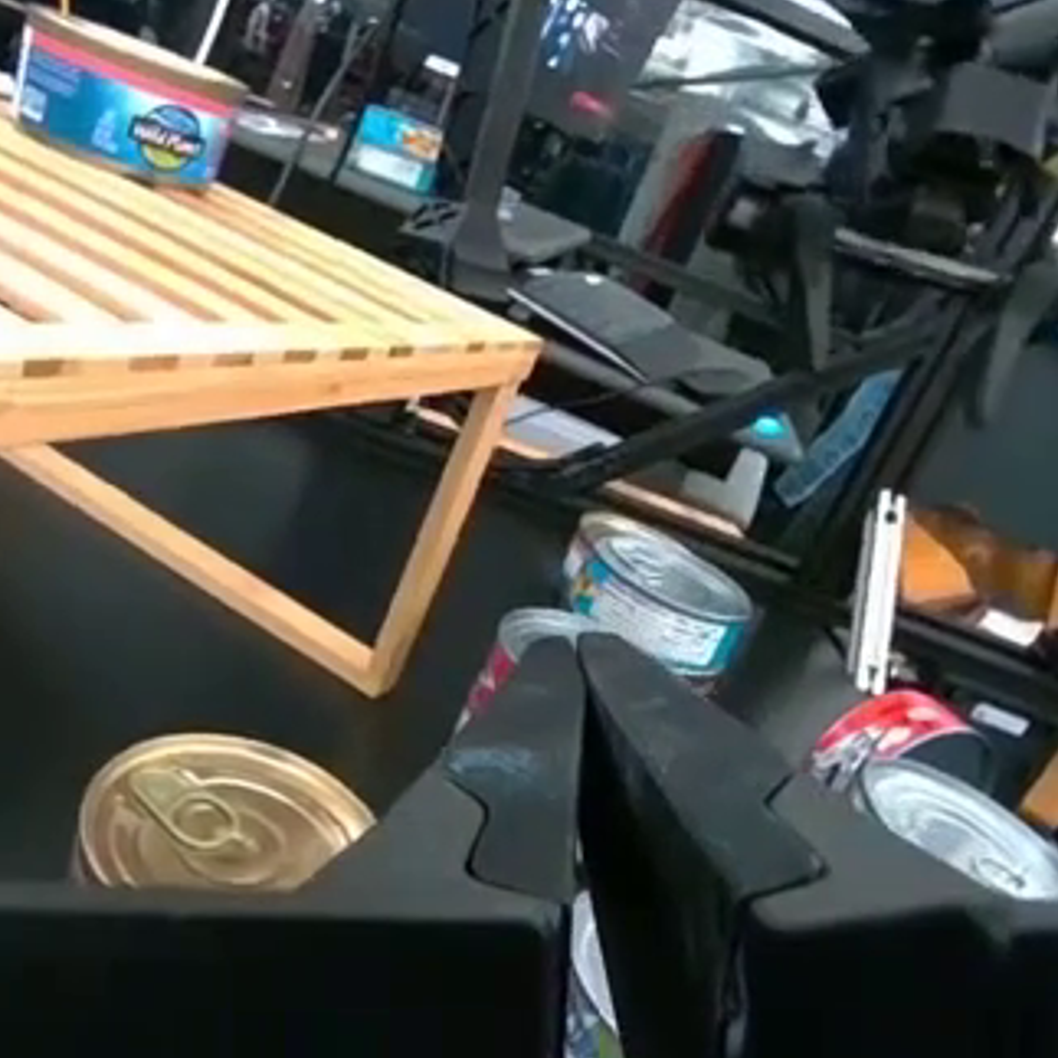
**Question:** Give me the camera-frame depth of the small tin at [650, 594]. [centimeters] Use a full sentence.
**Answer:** As far as I can tell, the small tin at [650, 594] is 48.4 centimetres from the camera.

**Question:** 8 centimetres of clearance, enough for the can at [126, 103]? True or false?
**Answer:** true

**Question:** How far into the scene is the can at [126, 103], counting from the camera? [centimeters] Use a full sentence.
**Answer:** Measured from the camera, the can at [126, 103] is 32.8 centimetres away.

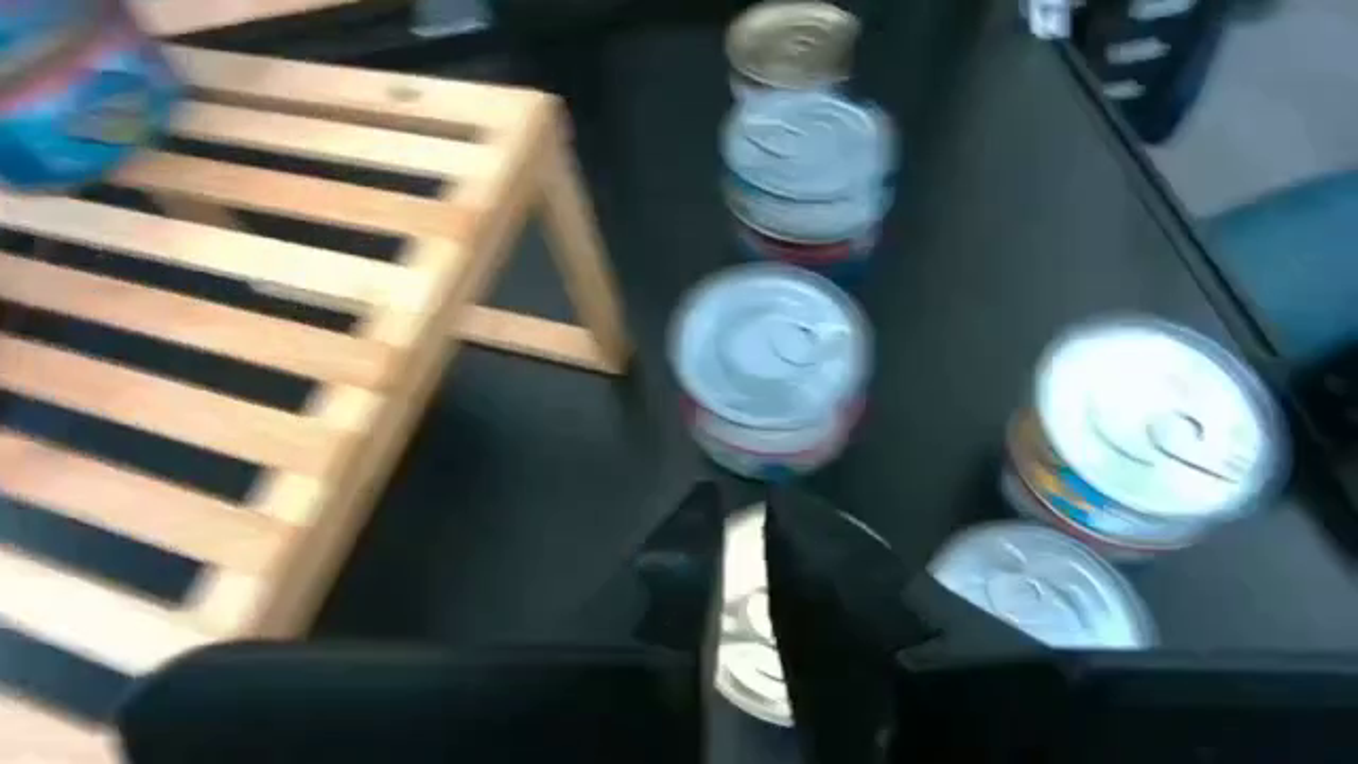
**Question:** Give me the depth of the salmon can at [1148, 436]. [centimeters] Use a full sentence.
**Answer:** As far as I can tell, the salmon can at [1148, 436] is 25.7 centimetres from the camera.

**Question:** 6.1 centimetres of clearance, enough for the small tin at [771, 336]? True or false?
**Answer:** false

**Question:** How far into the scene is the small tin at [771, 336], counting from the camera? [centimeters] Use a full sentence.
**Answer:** Measured from the camera, the small tin at [771, 336] is 30.8 centimetres away.

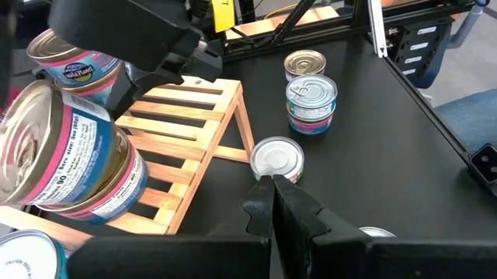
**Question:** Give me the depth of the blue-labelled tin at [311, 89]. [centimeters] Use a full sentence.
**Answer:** As far as I can tell, the blue-labelled tin at [311, 89] is 41.9 centimetres from the camera.

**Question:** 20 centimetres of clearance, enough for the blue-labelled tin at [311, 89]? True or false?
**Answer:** true

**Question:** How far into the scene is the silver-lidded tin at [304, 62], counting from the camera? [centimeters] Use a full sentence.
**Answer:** Measured from the camera, the silver-lidded tin at [304, 62] is 52.6 centimetres away.

